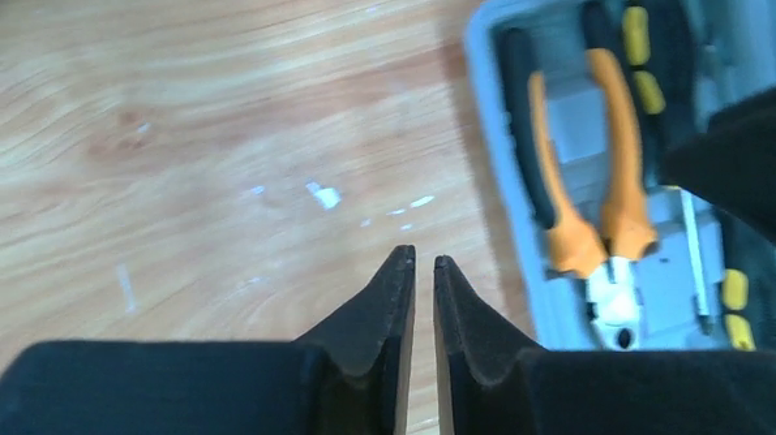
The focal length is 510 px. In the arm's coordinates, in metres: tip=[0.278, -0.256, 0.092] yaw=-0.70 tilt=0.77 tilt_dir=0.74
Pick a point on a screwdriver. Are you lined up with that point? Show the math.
Screwdriver: pixel (659, 38)
Spot straight below the gripper: (403, 222)
Offset right in the image ≈ 0.096 m
Offset up in the image ≈ 0.078 m
Image right, in the arm's axes = (cos(yaw), sin(yaw)) = (cos(-0.70), sin(-0.70)) = (0.765, -0.644)
Image up, in the arm's axes = (-sin(yaw), cos(yaw)) = (0.644, 0.765)
Move = offset right × image right + offset up × image up = 0.096 × (0.765, -0.644) + 0.078 × (0.644, 0.765) = (0.124, -0.002) m
New position = tip + move = (0.278, -0.256) + (0.124, -0.002) = (0.402, -0.258) m
Distance to move = √(0.124² + (-0.002)²) = 0.124 m
Lined up (within 0.02 m)? 0.124 ≥ 0.02, so no
